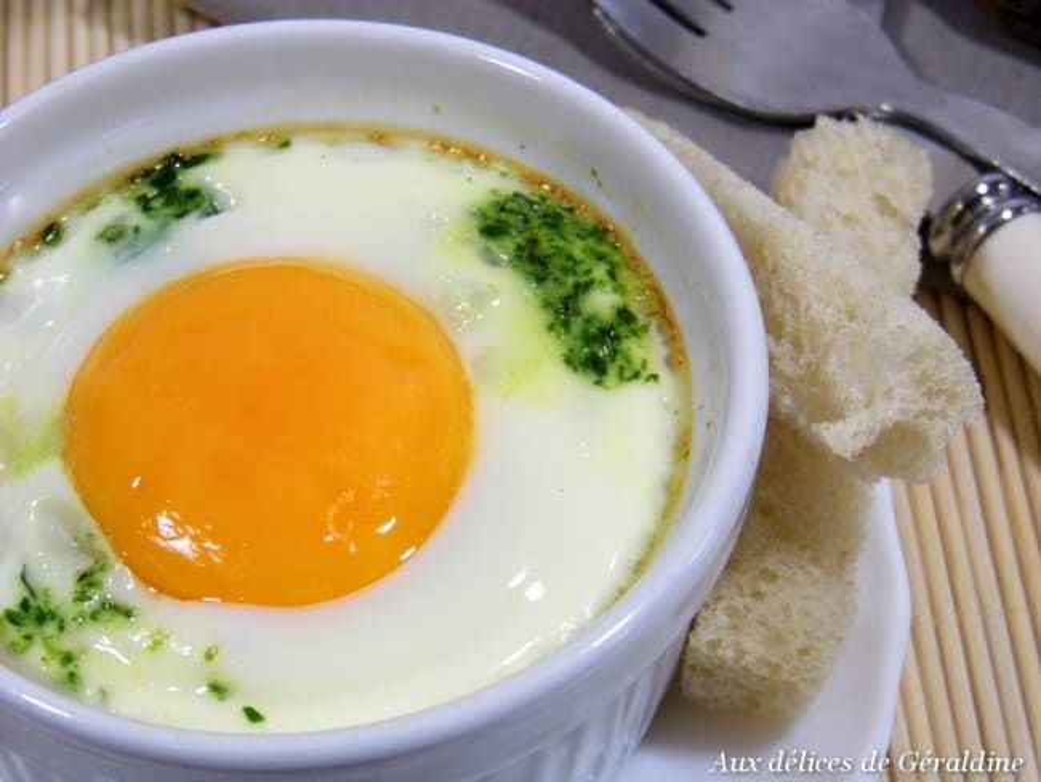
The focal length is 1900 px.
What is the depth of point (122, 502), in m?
0.185
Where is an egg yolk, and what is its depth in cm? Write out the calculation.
Position in the image: (269, 431)
Endpoints: (64, 460), (471, 403)
Apparent size = sqrt((471 - 64)**2 + (460 - 403)**2) = 411 px
Physical size ~ 4.1 cm
Depth = focal length * physical size / apparent size = 1900 * 4.1 / 411 = 19.0 cm
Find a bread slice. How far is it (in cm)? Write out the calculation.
Position in the image: (841, 337)
Endpoints: (636, 112), (937, 462)
Apparent size = sqrt((937 - 636)**2 + (462 - 112)**2) = 462 px
Physical size ~ 4.8 cm
Depth = focal length * physical size / apparent size = 1900 * 4.8 / 462 = 19.7 cm
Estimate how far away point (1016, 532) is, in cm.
24.1
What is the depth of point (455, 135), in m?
0.214
